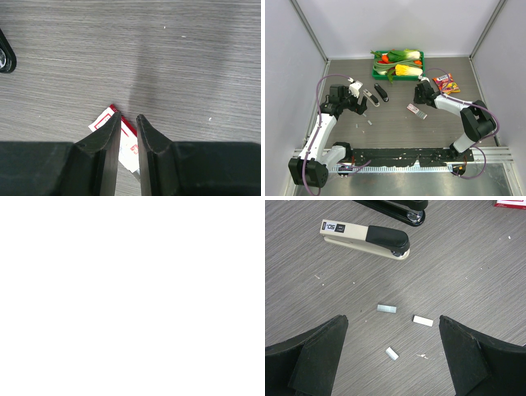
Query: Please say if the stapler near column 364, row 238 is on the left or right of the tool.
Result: Left.
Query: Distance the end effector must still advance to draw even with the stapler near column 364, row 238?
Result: About 143 mm.
